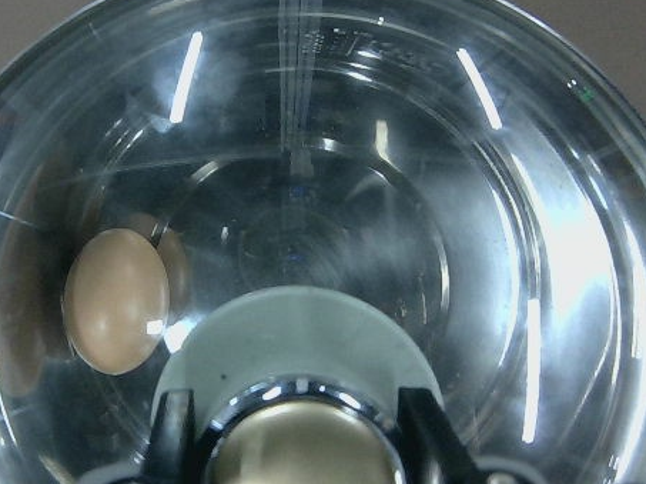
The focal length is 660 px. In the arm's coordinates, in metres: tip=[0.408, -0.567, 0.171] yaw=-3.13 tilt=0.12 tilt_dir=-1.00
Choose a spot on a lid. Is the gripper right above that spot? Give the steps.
Lid: at (525, 202)
Spot straight below the gripper: (294, 426)
Gap right in the picture ≈ 0.092 m
Gap up in the picture ≈ 0.048 m
Picture right, in the arm's axes = (cos(yaw), sin(yaw)) = (cos(-3.13), sin(-3.13)) = (-1.000, -0.012)
Picture up, in the arm's axes = (-sin(yaw), cos(yaw)) = (0.012, -1.000)
Move = gap right · picture right + gap up · picture up = 0.092 · (-1.000, -0.012) + 0.048 · (0.012, -1.000) = (-0.091, -0.049) m
Target = tip + move = (0.408, -0.567) + (-0.091, -0.049) = (0.317, -0.616) m
Length of the move = √((-0.091)² + (-0.049)²) = 0.103 m
Lined up (within 0.02 m)? 0.103 ≥ 0.02, so no
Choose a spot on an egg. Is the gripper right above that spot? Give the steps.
Egg: at (117, 286)
Spot straight below the gripper: (294, 426)
Gap right in the picture ≈ -0.068 m
Gap up in the picture ≈ 0.019 m
Picture right, in the arm's axes = (cos(yaw), sin(yaw)) = (cos(-3.13), sin(-3.13)) = (-1.000, -0.012)
Picture up, in the arm's axes = (-sin(yaw), cos(yaw)) = (0.012, -1.000)
Move = gap right · picture right + gap up · picture up = -0.068 · (-1.000, -0.012) + 0.019 · (0.012, -1.000) = (0.068, -0.018) m
Target = tip + move = (0.408, -0.567) + (0.068, -0.018) = (0.476, -0.585) m
Length of the move = √(0.068² + (-0.018)²) = 0.070 m
Lined up (within 0.02 m)? 0.070 ≥ 0.02, so no
